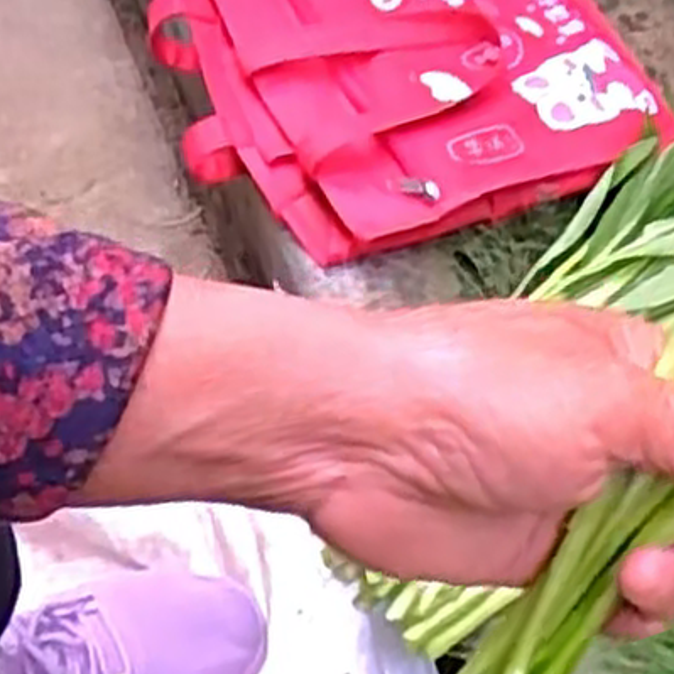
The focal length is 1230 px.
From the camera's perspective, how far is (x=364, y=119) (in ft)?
2.383

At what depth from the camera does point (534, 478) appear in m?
0.273

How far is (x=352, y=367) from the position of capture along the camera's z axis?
275 mm

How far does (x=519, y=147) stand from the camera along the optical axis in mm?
737

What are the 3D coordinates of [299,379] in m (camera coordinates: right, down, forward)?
(-0.008, 0.009, 0.276)

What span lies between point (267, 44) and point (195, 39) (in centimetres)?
5.2

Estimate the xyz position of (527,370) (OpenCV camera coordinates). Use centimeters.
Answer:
(4.3, 0.7, 27.6)

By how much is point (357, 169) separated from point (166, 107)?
31.5 centimetres

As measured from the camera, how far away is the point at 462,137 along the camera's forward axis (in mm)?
728

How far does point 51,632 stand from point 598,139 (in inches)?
16.77

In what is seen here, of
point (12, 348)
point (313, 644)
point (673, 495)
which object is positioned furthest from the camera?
point (313, 644)

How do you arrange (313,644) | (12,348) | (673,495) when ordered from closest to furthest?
(12,348)
(673,495)
(313,644)

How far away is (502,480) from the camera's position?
10.75 inches

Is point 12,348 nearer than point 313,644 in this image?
Yes

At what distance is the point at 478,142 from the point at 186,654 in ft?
1.111

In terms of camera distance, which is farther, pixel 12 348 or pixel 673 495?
pixel 673 495

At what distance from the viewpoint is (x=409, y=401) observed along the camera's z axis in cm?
27.3

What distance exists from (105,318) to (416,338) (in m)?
0.070

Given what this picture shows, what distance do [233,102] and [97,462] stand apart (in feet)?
1.785

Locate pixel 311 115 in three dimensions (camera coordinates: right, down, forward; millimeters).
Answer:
(-16, -136, 745)

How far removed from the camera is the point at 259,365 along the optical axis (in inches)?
10.90

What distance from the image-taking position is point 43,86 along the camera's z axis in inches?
41.38
